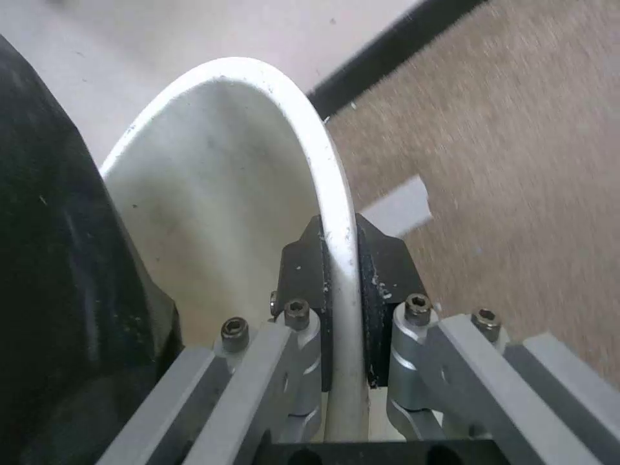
(1) How far is the point at (444, 104) away from the point at (356, 73), in centimetres?
Solution: about 14.2 centimetres
(2) Tell me the distance from the camera to the point at (119, 161). (Unit: centimetres)
Solution: about 20.9 centimetres
(3) What is the depth value of the point at (556, 195), in centimetres?
Solution: about 34.5 centimetres
(4) which one closer to camera, the point at (168, 70) or the point at (553, 259)?
Solution: the point at (553, 259)
(5) Identify whichever of the point at (593, 278) and the point at (356, 73) lies farther from the camera.
Solution: the point at (356, 73)
